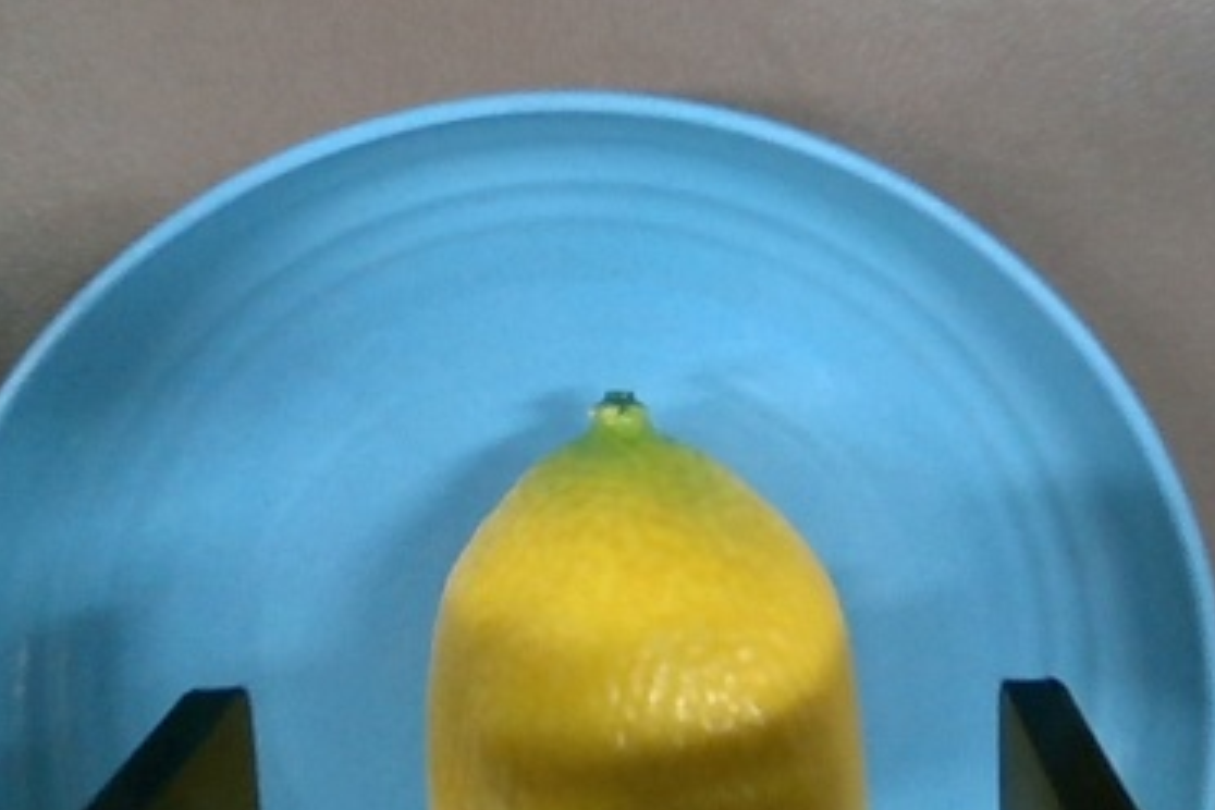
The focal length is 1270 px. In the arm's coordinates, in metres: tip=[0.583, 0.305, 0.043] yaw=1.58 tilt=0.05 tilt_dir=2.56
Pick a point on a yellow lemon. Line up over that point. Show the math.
Yellow lemon: at (641, 713)
Spot straight below the gripper: (630, 700)
Error right in the picture ≈ 0.002 m
Error up in the picture ≈ 0.007 m
Picture right, in the arm's axes = (cos(yaw), sin(yaw)) = (cos(1.58), sin(1.58)) = (-0.009, 1.000)
Picture up, in the arm's axes = (-sin(yaw), cos(yaw)) = (-1.000, -0.009)
Move = error right × picture right + error up × picture up = 0.002 × (-0.009, 1.000) + 0.007 × (-1.000, -0.009) = (-0.007, 0.002) m
Goal = tip + move = (0.583, 0.305) + (-0.007, 0.002) = (0.576, 0.307) m
Distance to move = √((-0.007)² + 0.002²) = 0.007 m
Lined up to begin with (within 0.02 m)? 0.007 < 0.02, so yes
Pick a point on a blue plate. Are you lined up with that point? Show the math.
Blue plate: at (151, 465)
Spot straight below the gripper: (630, 700)
Error right in the picture ≈ -0.071 m
Error up in the picture ≈ 0.027 m
Picture right, in the arm's axes = (cos(yaw), sin(yaw)) = (cos(1.58), sin(1.58)) = (-0.009, 1.000)
Picture up, in the arm's axes = (-sin(yaw), cos(yaw)) = (-1.000, -0.009)
Move = error right × picture right + error up × picture up = -0.071 × (-0.009, 1.000) + 0.027 × (-1.000, -0.009) = (-0.026, -0.071) m
Goal = tip + move = (0.583, 0.305) + (-0.026, -0.071) = (0.557, 0.234) m
Distance to move = √((-0.026)² + (-0.071)²) = 0.076 m
Lined up (within 0.02 m)? 0.076 ≥ 0.02, so no
